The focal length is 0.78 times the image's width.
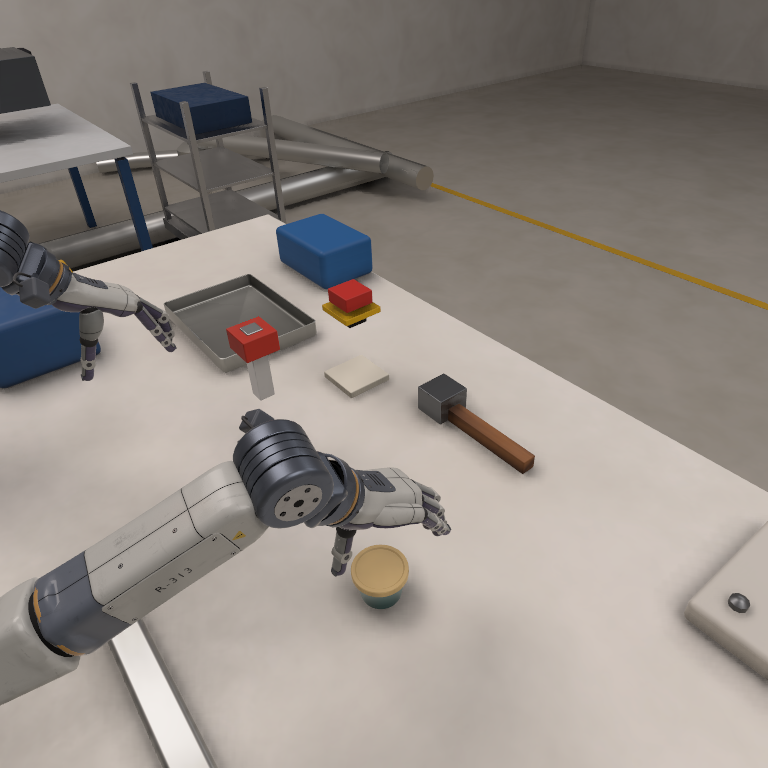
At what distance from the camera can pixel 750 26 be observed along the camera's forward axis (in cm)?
644.8

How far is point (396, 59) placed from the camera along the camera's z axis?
6358 mm

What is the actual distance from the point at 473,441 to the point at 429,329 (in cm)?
36.0

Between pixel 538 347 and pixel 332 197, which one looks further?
pixel 332 197

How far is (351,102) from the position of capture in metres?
6.262

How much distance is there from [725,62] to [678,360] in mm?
5976

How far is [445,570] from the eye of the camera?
808 millimetres

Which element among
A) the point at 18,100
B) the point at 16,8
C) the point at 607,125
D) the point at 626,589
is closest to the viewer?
the point at 626,589

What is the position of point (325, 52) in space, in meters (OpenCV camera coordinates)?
(-0.563, -3.191, 5.844)

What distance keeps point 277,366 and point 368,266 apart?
0.420 m

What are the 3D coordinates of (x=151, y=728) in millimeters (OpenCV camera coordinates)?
(-244, 361, 637)

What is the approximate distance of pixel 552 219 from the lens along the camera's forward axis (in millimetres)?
3921

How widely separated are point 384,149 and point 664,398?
3751 mm

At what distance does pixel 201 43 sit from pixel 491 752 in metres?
5.800

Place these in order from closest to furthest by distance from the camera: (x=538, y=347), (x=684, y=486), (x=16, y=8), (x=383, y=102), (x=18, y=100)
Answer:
(x=684, y=486), (x=538, y=347), (x=18, y=100), (x=16, y=8), (x=383, y=102)

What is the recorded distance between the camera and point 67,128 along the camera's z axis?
3.208 meters

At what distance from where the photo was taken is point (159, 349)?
1272 mm

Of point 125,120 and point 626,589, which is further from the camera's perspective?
point 125,120

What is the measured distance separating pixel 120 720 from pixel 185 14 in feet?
18.461

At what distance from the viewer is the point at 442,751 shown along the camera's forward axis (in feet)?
2.070

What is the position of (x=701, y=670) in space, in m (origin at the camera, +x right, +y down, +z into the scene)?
(0.360, 0.325, 0.688)

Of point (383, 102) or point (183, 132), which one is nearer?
point (183, 132)

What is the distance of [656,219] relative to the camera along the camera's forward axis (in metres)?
3.858
